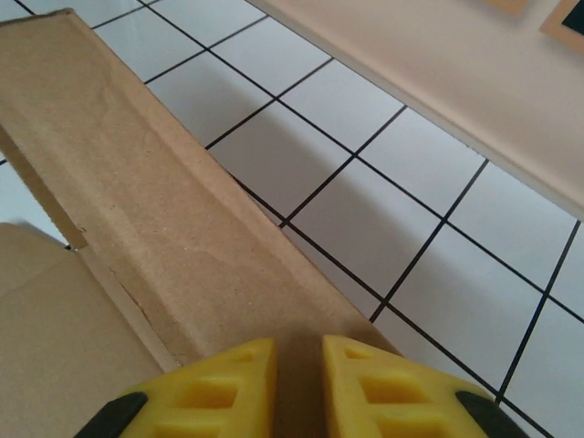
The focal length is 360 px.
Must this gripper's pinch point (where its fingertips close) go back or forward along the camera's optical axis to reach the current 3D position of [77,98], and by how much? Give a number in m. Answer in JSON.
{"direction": "forward", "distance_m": 0.031}

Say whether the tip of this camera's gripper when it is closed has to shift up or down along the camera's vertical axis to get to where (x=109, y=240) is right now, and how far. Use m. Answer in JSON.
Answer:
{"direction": "up", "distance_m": 0.029}

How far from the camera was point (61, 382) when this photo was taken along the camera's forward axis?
0.722 feet

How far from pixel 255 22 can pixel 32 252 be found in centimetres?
33.6

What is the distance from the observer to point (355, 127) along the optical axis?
14.08 inches

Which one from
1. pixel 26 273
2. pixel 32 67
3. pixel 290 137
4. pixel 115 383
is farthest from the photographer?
pixel 290 137

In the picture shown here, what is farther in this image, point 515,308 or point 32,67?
point 515,308

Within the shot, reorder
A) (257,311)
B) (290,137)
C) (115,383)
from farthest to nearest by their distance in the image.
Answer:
(290,137)
(115,383)
(257,311)

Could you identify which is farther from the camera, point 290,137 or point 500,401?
point 290,137

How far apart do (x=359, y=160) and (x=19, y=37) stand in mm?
263

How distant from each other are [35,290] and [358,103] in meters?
0.326

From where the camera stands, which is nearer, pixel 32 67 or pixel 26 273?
pixel 32 67

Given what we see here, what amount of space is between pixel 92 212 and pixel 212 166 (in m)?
0.038

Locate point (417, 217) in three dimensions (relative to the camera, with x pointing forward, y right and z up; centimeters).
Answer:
(31.5, 11.0, 0.5)

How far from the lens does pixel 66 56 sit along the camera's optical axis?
5.22 inches

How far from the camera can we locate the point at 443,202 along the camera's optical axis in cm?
32.7

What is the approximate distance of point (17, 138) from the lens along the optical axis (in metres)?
0.114

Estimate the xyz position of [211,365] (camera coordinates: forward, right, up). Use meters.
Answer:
(0.074, -0.017, -0.029)

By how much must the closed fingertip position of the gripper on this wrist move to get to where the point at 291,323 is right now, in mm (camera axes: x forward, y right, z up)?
(3, -2, 8)

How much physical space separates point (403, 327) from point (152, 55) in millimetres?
354

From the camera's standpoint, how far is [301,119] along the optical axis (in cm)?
35.4

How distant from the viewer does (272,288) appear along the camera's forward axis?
10.1 cm

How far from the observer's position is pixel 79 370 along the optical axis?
224 millimetres

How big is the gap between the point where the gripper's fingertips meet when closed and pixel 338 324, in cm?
1.3

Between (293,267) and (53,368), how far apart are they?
20.6 cm

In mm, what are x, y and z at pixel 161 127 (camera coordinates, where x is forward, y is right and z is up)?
(122, -44, 33)

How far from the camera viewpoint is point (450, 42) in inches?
13.86
